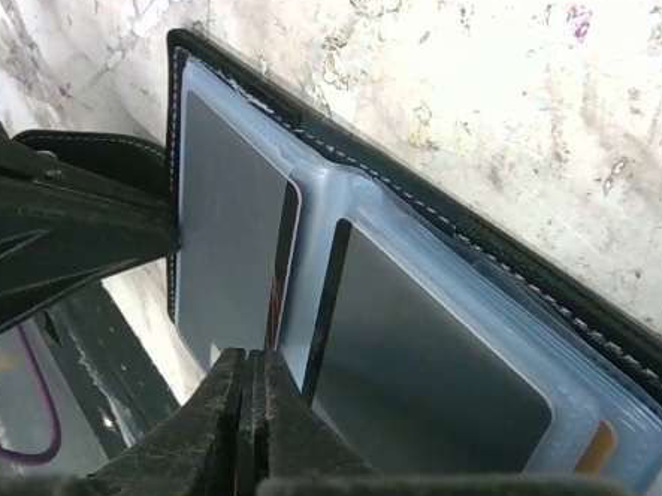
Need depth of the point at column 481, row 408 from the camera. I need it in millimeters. It's about 108 mm away.
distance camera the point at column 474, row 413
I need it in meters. Around 0.110 m.
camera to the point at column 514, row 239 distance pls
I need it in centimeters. Around 11.0 cm.
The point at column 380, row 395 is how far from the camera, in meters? It's 0.131 m away.
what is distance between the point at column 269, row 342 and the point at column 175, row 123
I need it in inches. I get 2.6 in.
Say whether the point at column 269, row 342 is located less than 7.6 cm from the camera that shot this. No
